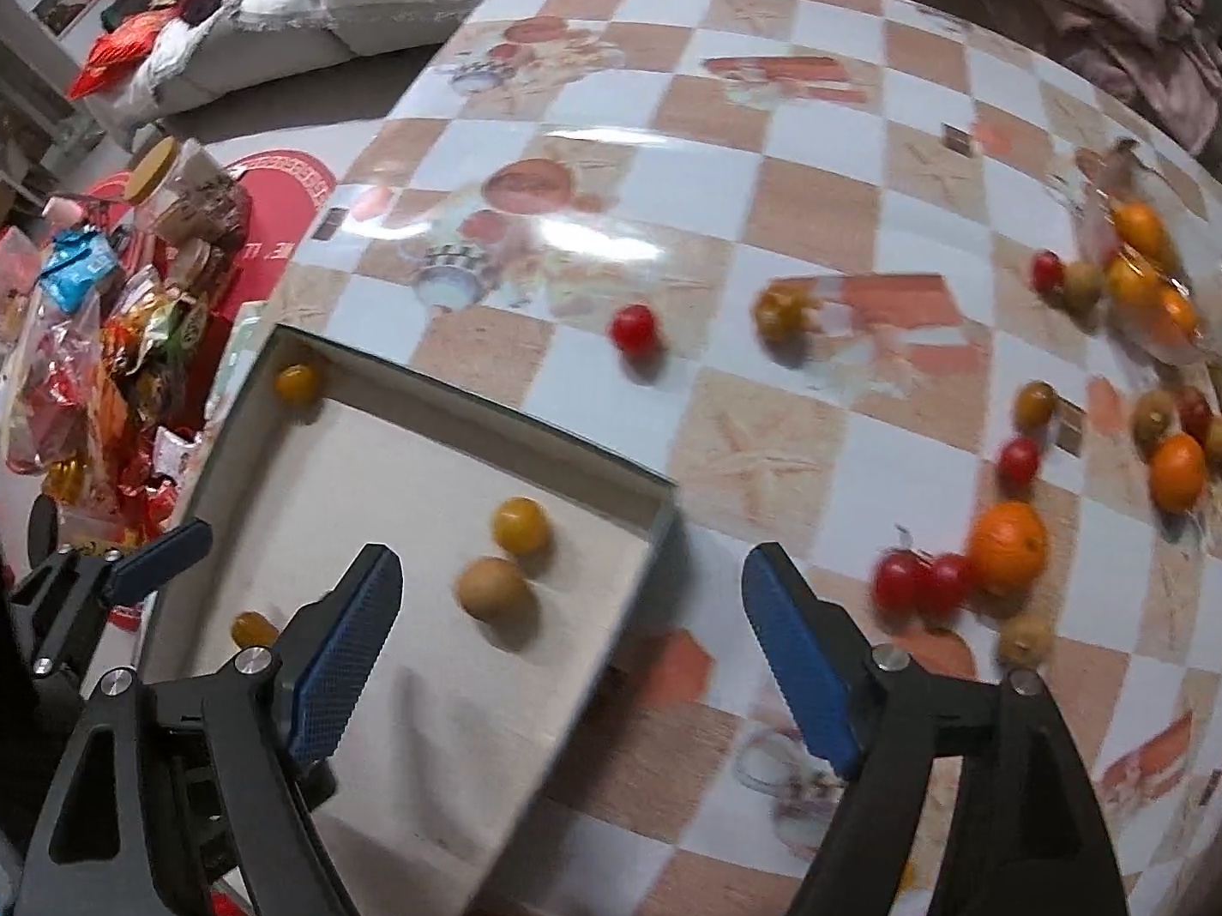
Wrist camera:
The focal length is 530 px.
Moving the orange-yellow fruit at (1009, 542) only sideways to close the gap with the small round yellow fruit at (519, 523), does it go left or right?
left
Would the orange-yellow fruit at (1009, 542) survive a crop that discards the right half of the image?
no
